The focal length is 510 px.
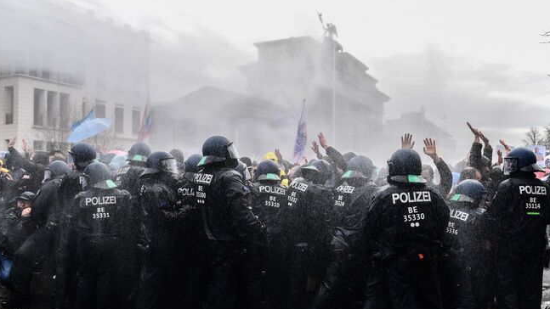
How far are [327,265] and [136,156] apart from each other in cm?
305

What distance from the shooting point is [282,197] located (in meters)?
6.02

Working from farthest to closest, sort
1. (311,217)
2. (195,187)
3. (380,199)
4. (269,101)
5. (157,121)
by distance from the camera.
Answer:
(269,101), (157,121), (311,217), (195,187), (380,199)

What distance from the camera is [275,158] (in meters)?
9.12

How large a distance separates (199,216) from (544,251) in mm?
3547

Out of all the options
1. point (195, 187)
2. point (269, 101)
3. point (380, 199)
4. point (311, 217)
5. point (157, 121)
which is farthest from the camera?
point (269, 101)

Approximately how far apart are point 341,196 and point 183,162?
3371 millimetres

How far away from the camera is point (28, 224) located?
6.34 metres

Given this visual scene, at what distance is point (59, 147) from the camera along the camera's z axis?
24336 mm

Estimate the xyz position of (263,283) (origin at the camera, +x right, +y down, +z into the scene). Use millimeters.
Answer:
(-132, 1551, 6062)

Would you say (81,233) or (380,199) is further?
(81,233)

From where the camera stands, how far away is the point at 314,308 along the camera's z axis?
16.4 feet

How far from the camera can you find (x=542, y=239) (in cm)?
519

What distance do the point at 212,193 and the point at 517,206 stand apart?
3.08 meters

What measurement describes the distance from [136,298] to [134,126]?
30202mm

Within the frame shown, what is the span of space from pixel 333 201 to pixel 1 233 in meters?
4.36

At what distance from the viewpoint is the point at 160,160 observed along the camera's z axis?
5321 millimetres

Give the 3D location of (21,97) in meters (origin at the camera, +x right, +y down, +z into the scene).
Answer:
(-11.33, -2.57, 22.74)

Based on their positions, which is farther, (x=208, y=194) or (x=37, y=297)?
(x=37, y=297)

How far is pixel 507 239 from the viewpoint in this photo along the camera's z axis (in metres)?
5.18

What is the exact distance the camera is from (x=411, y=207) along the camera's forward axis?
401cm

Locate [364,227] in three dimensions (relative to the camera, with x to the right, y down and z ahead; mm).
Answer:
(747, 615, 4233)

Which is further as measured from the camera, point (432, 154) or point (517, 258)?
point (432, 154)
